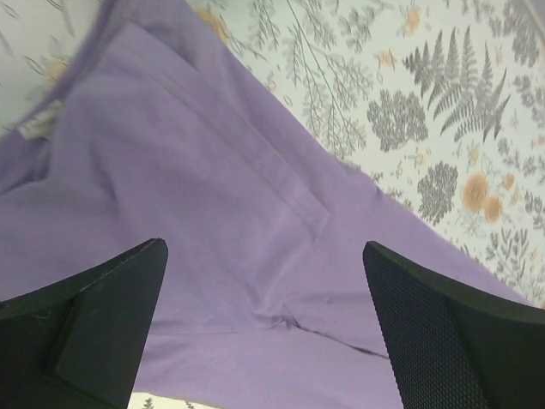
Prompt: How far off is the point at x=263, y=42 from whoever took this picture? Answer in a sentence.
Response: The distance between the camera and the point at x=263, y=42 comes out to 9.2 inches.

Prompt: The point at x=475, y=82 closer than the point at x=211, y=317? Reply YES or NO.
Response: NO

Prompt: what is distance of the point at x=349, y=227 to the camera
Answer in a sentence.
Response: Along the camera's viewing axis, the point at x=349, y=227 is 11.6 inches out.

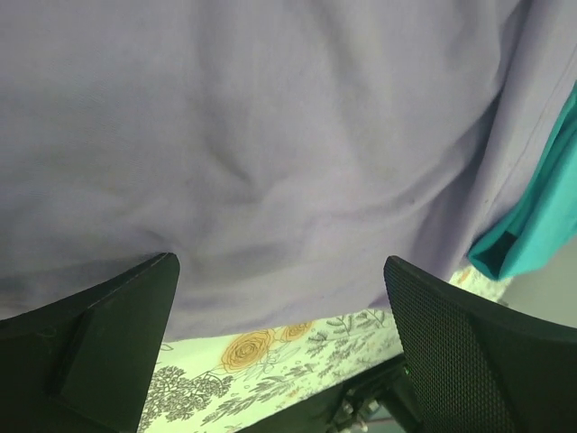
Prompt: How far off is the point at x=96, y=135 from whoever took this picture? Answer in a sentence.
Response: The distance between the camera and the point at x=96, y=135 comes out to 4.6 inches.

Prompt: The point at x=90, y=150 closer than the point at x=45, y=372? Reply YES or NO.
Response: NO

Prompt: what is distance of the point at x=337, y=66 to the camera
Answer in a sentence.
Response: Along the camera's viewing axis, the point at x=337, y=66 is 6.1 inches out.

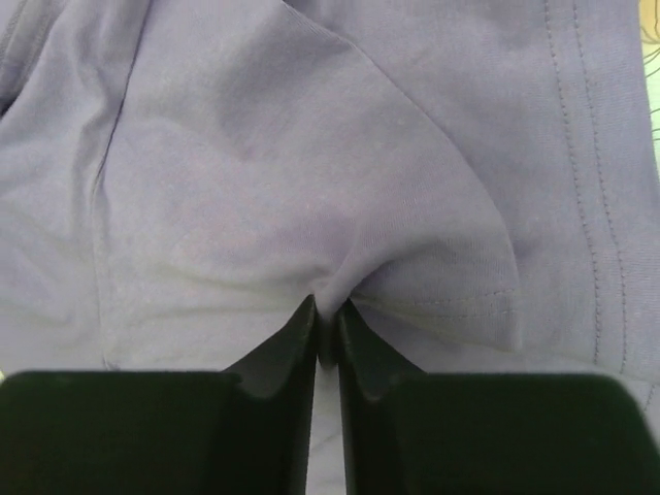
Prompt: How far off is the point at x=446, y=365 from whoever took this picture? Answer in a sentence.
Response: The distance between the camera and the point at x=446, y=365 comes out to 6.0 inches.

Prompt: The point at x=467, y=81 closer than the point at x=20, y=171? Reply YES or NO.
Response: YES

Prompt: what is distance of the point at x=435, y=301 to the camera
Answer in a sentence.
Response: Along the camera's viewing axis, the point at x=435, y=301 is 5.4 inches out.

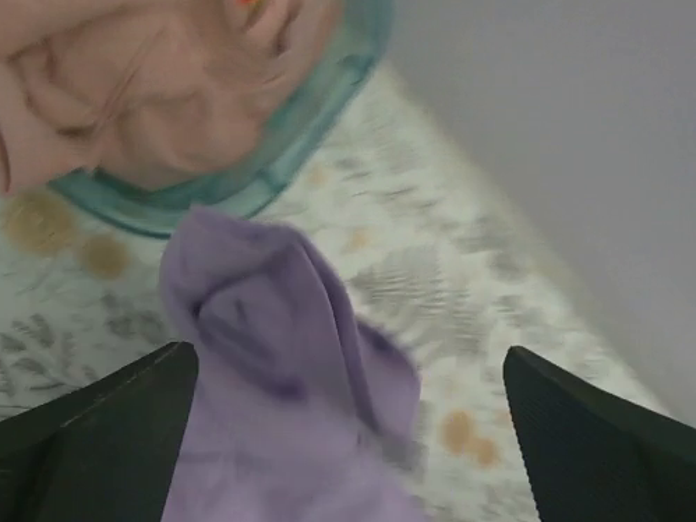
Prompt: How far off is the point at x=474, y=25 from whoever took this picture? Answer in a sentence.
Response: The distance between the camera and the point at x=474, y=25 comes out to 15.3 inches.

Prompt: The point at x=233, y=83 closer than the point at x=645, y=314? Reply YES or NO.
Response: YES

Prompt: what is distance of the point at x=243, y=36 to the camera
Answer in a sentence.
Response: Along the camera's viewing axis, the point at x=243, y=36 is 12.0 inches out.

